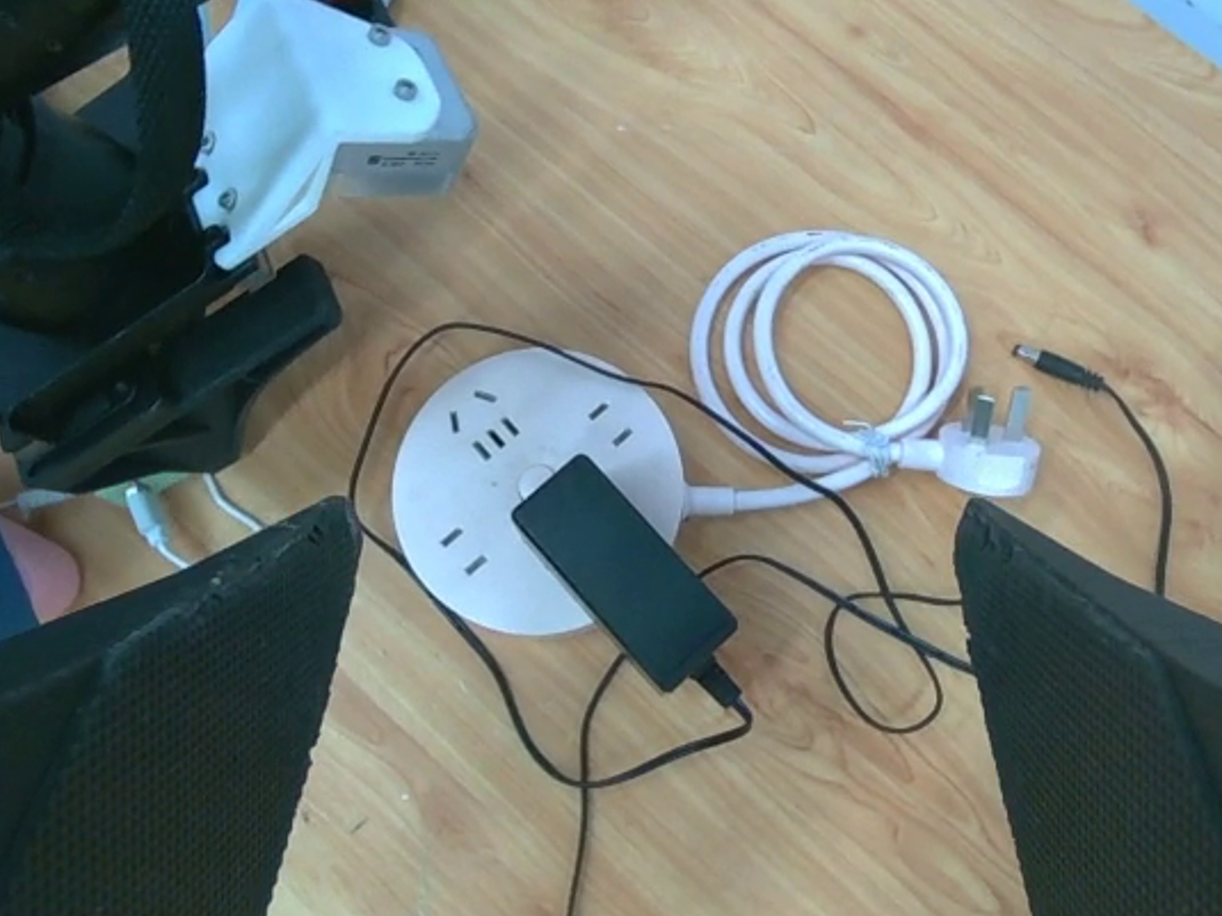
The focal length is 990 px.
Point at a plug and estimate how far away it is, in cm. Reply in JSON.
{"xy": [983, 460], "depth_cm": 34.6}
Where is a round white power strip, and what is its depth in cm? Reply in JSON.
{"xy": [524, 414], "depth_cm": 34.7}
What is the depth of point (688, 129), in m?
0.413
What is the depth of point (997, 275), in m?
0.403
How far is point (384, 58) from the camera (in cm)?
25.2
